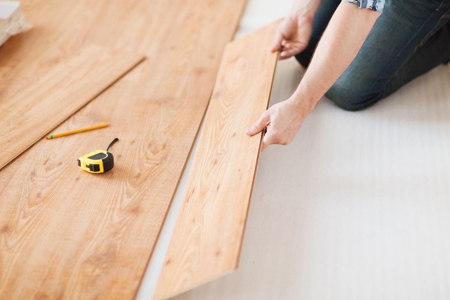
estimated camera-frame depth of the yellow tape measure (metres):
1.45
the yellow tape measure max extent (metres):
0.11
